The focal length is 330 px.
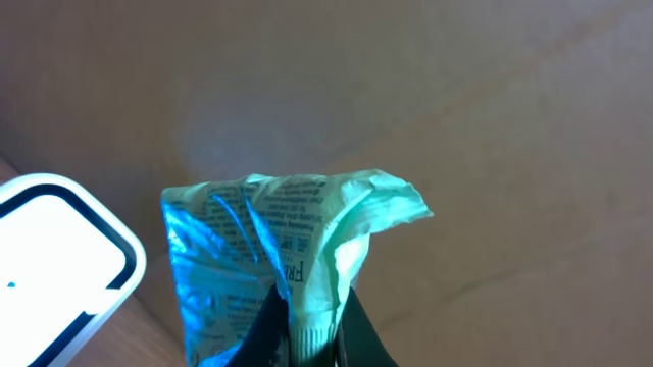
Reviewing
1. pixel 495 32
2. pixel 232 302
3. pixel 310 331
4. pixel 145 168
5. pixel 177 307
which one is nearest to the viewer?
pixel 310 331

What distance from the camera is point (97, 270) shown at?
7.19 inches

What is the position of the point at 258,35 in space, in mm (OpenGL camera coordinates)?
(-41, 93, -209)

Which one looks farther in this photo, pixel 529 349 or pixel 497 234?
pixel 529 349

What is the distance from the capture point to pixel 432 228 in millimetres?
237

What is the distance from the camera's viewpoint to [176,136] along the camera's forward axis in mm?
240

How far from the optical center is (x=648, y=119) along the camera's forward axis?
0.193 metres

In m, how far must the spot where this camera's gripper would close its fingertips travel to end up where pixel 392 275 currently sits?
0.174

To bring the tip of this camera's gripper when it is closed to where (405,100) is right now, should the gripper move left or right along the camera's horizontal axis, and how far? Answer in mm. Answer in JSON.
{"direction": "right", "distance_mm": 52}

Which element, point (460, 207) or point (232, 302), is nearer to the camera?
point (232, 302)

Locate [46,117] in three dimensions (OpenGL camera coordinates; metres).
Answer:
(-0.212, 0.049, -0.250)

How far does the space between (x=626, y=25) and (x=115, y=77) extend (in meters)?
0.317

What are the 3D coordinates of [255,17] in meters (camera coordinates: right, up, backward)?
(-0.042, 0.103, -0.205)

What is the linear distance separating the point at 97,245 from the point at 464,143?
9.04 inches

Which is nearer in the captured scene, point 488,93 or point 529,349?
point 488,93

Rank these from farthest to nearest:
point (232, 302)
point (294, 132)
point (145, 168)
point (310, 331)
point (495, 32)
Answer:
point (145, 168), point (294, 132), point (495, 32), point (232, 302), point (310, 331)

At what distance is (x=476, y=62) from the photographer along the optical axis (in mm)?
196

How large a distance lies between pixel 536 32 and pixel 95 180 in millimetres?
324

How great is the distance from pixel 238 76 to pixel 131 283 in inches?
5.68

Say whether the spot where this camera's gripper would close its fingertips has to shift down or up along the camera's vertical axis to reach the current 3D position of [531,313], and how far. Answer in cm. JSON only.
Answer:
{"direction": "down", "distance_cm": 6.6}

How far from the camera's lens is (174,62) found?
0.729 ft

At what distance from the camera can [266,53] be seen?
0.212m

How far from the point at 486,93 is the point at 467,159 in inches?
1.68

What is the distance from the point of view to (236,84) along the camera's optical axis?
0.726 ft

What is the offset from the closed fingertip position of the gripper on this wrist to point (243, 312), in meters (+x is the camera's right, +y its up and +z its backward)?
(-0.026, -0.008, -0.014)

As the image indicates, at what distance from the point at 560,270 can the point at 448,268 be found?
3.04 inches

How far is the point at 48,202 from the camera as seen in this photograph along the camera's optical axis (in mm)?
174
